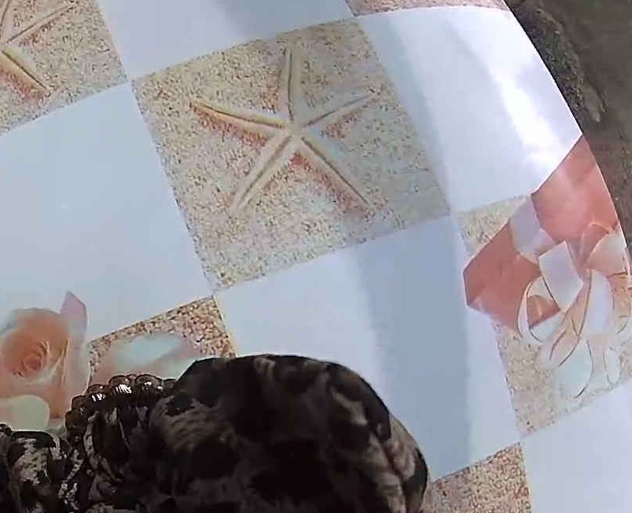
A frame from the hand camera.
Comparing the surface at <402, 113> with the surface at <139, 283>, the nearer to the camera is the surface at <139, 283>.
The difference in camera distance, the surface at <274, 57> minus the surface at <164, 512>, is 2 in.
The surface at <532, 437> appears at a camera distance of 5 in.
The surface at <516, 120> has a depth from the camera of 5 in.
The distance between the lens and the surface at <61, 321> is 4 in.
Measured point to point, the surface at <139, 283> and the surface at <274, 57> are 3 in apart.
Going straight from the surface at <61, 321> to the surface at <516, 120> covers 6 in.
